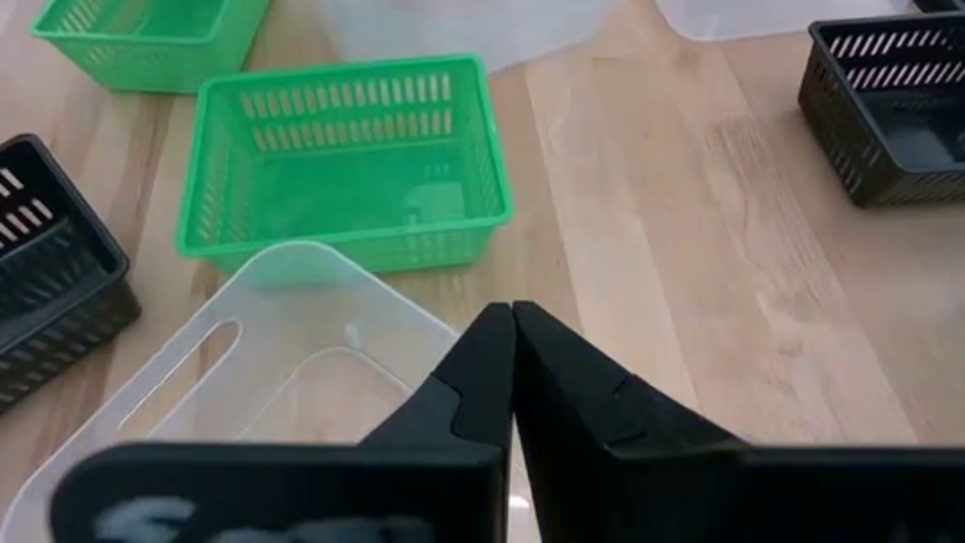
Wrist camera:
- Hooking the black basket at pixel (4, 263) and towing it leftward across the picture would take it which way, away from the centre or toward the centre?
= away from the centre
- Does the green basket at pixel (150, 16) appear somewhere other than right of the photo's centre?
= yes
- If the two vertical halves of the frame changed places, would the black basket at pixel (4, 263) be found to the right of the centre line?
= yes
